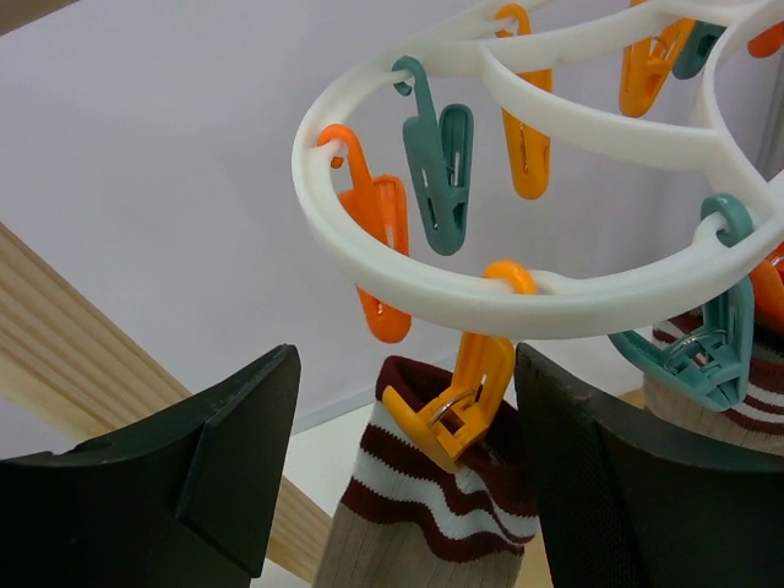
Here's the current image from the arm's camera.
Lateral offset, tool tip to the argyle sock near <414, 523>? Answer in centimeters.
=> Right by 0.5 cm.
